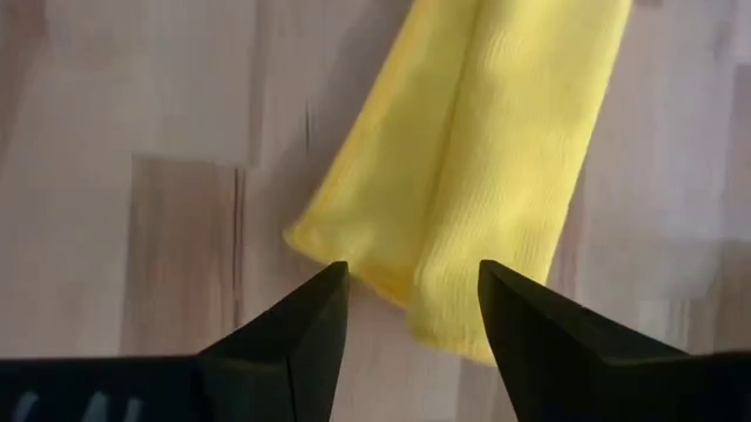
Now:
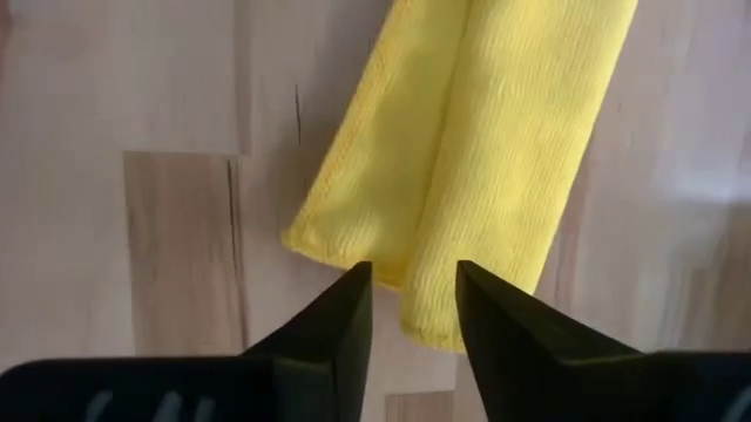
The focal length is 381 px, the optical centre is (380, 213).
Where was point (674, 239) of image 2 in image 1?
[669, 272]
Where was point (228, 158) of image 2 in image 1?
[236, 168]
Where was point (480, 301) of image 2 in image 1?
on the gripper
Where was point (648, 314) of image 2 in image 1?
hidden
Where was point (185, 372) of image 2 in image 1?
on the gripper
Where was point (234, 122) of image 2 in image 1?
[245, 134]
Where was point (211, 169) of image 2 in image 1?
[219, 177]
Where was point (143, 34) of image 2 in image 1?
[169, 50]
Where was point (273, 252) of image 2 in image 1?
[273, 263]
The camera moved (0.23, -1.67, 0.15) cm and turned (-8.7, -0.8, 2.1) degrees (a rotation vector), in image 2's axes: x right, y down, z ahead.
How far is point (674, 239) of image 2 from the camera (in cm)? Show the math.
Same point in image 1: (669, 272)
Lens distortion: small
Corrected for the turn = (669, 272) rotated by (8.7, 0.8, -2.1) degrees = (675, 203)
Disparity in y = 203 - 239 = -36 px
Pixels from centre = 203 - 213 = -10 px
Depth = (focal length · move down - pixels from centre · move ahead) / disparity = (381 · (-1.67) - (-10) · 0.15) / (-36) = (-636.27 - (-1.5)) / (-36) = -634.77 / (-36) = 17.6 cm
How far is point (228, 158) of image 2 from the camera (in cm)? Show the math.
Same point in image 1: (236, 168)
Lens distortion: small
Corrected for the turn = (236, 168) rotated by (8.7, 0.8, -2.1) degrees = (235, 114)
Disparity in y = 114 - 158 = -44 px
Pixels from centre = 114 - 213 = -99 px
Depth = (focal length · move down - pixels from centre · move ahead) / disparity = (381 · (-1.67) - (-99) · 0.15) / (-44) = (-636.27 - (-14.85)) / (-44) = -621.42 / (-44) = 14.1 cm
